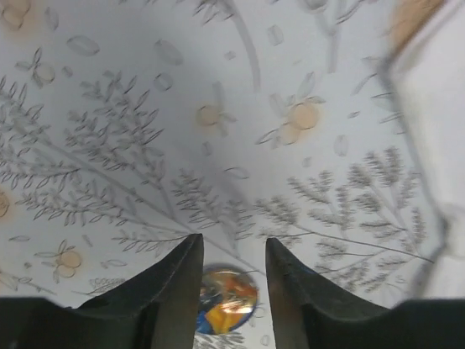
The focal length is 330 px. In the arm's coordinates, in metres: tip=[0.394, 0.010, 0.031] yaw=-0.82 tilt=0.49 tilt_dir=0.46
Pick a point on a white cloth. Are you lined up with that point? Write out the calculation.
White cloth: pixel (452, 71)
Spot straight below the gripper: (228, 227)
Gap right in the image ≈ 0.101 m
Gap up in the image ≈ 0.073 m
Image right, in the arm's axes = (cos(yaw), sin(yaw)) = (cos(-0.82), sin(-0.82)) = (0.682, -0.731)
Image up, in the arm's axes = (-sin(yaw), cos(yaw)) = (0.731, 0.682)
Move = gap right × image right + gap up × image up = 0.101 × (0.682, -0.731) + 0.073 × (0.731, 0.682) = (0.122, -0.024) m
New position = tip + move = (0.394, 0.010) + (0.122, -0.024) = (0.516, -0.014) m
Distance to move = √(0.122² + (-0.024)²) = 0.124 m
Lined up (within 0.02 m)? 0.124 ≥ 0.02, so no
